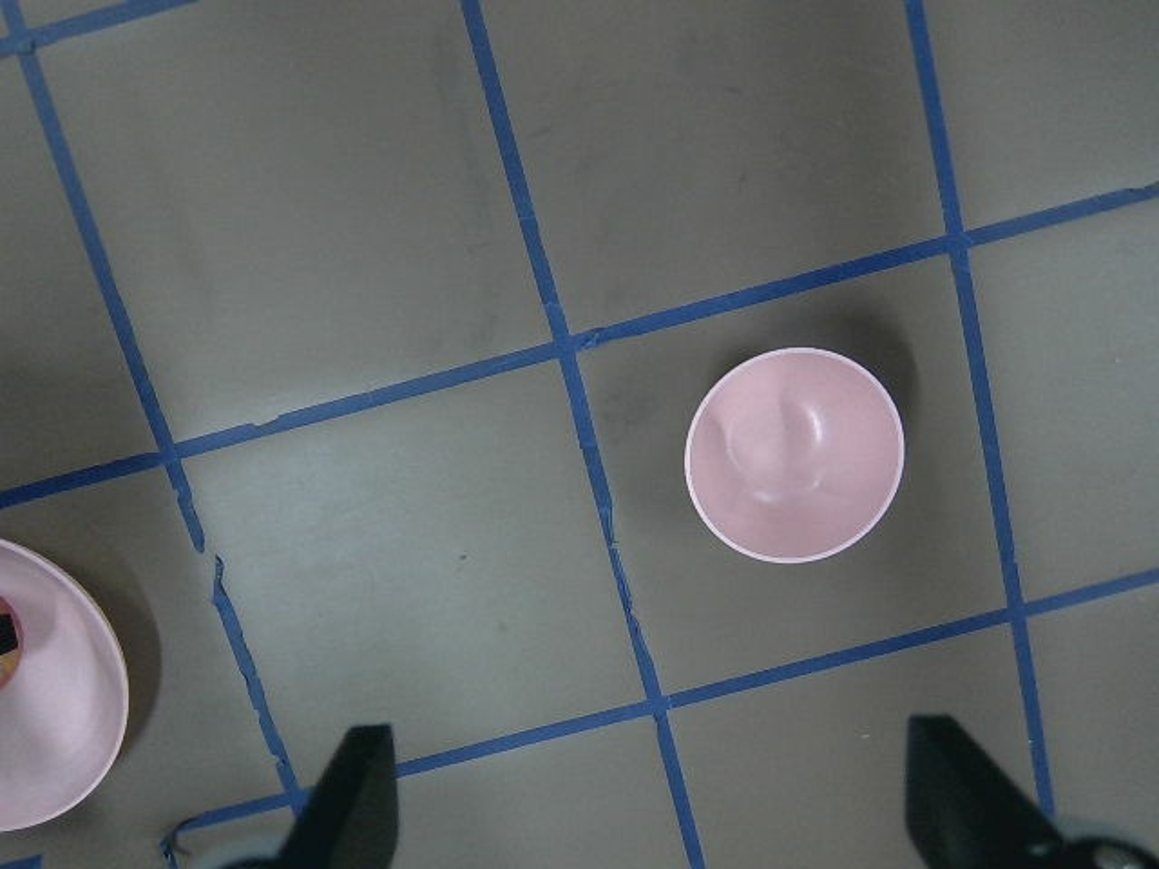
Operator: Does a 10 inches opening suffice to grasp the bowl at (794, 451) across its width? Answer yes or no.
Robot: Yes
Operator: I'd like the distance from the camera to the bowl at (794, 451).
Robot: 50.8 centimetres
